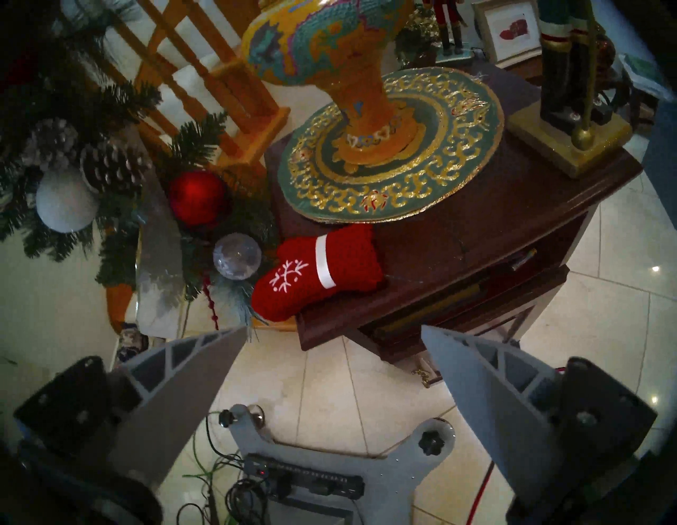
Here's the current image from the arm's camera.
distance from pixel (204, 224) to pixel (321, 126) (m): 0.201
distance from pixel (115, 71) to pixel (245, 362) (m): 1.063
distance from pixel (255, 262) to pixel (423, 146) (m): 0.307
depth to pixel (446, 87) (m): 0.271
